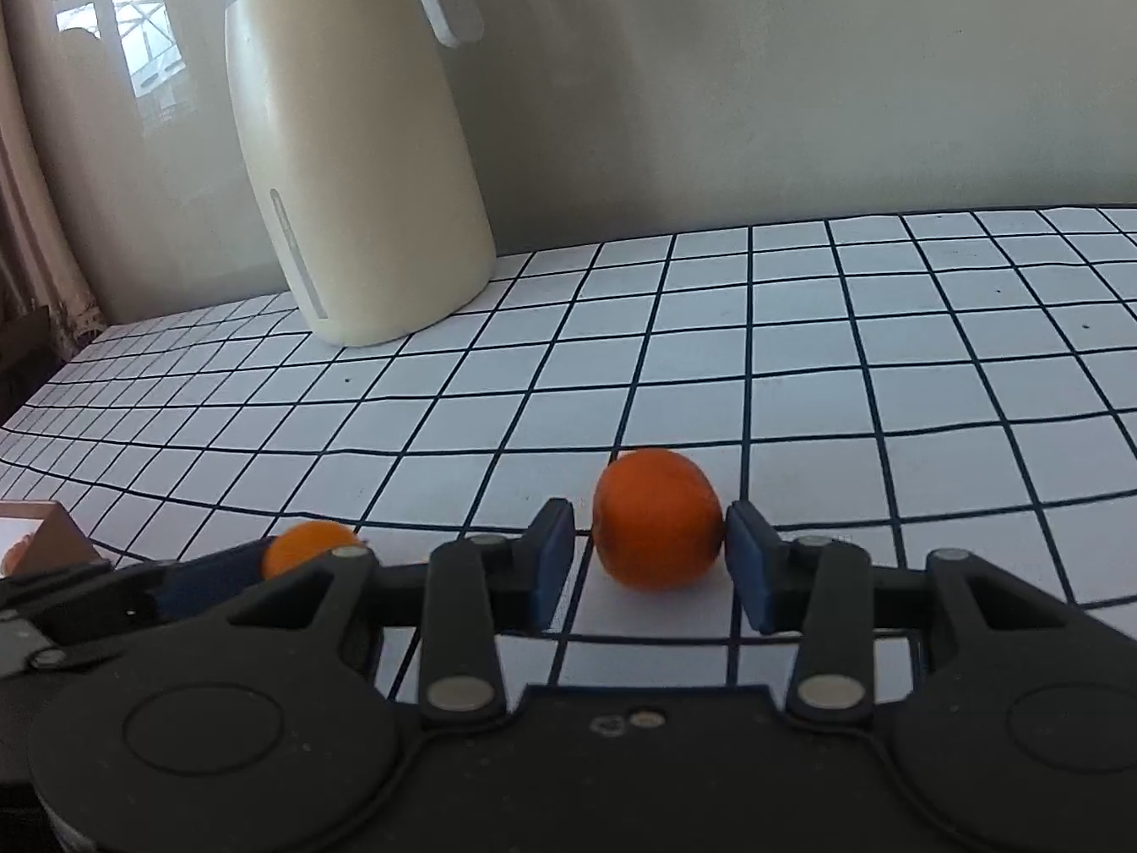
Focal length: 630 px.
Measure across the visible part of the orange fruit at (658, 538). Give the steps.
Physical size ≈ 3.5 cm
Edges: (658, 448), (658, 589)
Size in the image = 589 - 448 = 141 px
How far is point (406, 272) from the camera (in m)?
0.326
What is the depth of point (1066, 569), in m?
0.145
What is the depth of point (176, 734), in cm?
4.0
